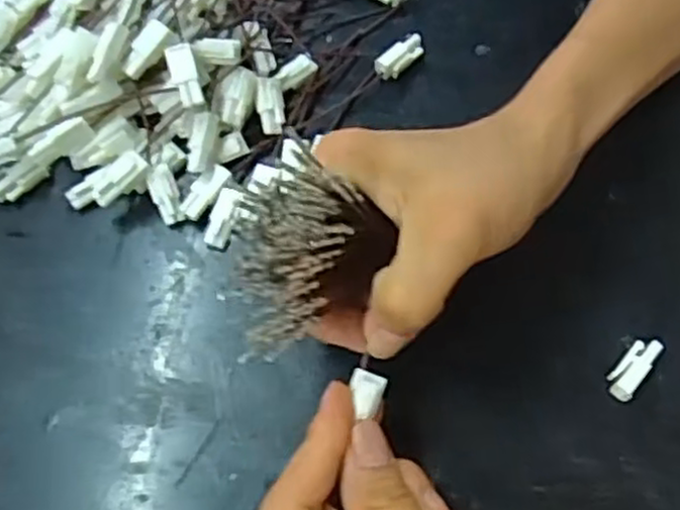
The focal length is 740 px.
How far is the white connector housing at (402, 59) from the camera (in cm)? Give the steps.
Edges: (377, 75), (421, 37)
Real size ≈ 2.7 cm
Size in the image = sqrt((421 - 377)^2 + (75 - 37)^2) = 58 px
Distance from the camera = focal length * real size / size in the image = 740 * 2.7 / 58 = 34.4 cm
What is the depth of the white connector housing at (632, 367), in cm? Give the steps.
Edges: (656, 339), (616, 399)
Real size ≈ 2.8 cm
Size in the image = sqrt((656 - 616)^2 + (399 - 339)^2) = 72 px
Distance from the camera = focal length * real size / size in the image = 740 * 2.8 / 72 = 28.8 cm
